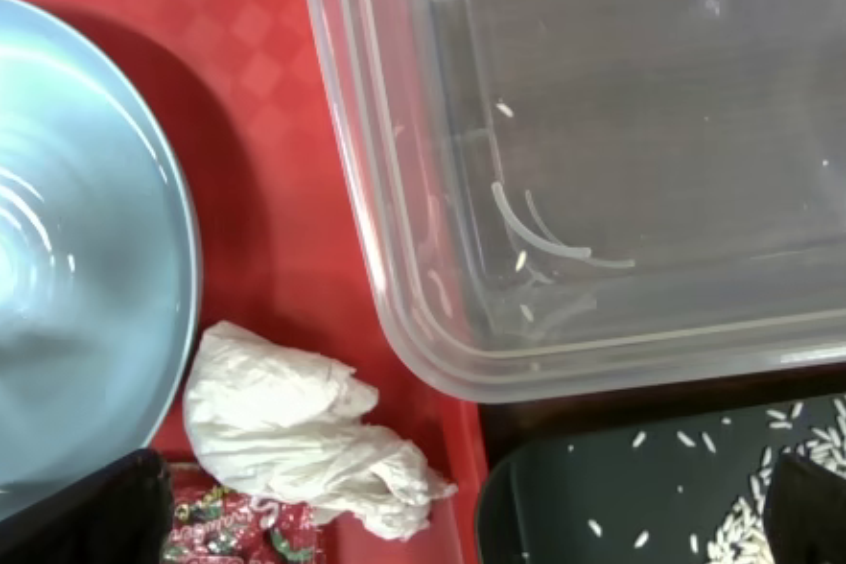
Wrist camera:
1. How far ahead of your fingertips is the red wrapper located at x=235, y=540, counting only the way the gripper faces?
7.6 cm
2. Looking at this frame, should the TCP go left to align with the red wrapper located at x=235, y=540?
Yes
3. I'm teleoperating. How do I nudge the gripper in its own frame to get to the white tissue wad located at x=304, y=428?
Left: 4.9 cm; down: 5.4 cm; forward: 7.5 cm
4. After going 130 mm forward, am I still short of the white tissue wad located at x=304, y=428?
No
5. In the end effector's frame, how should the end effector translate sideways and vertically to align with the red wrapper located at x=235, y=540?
Left: 7.8 cm; down: 10.2 cm
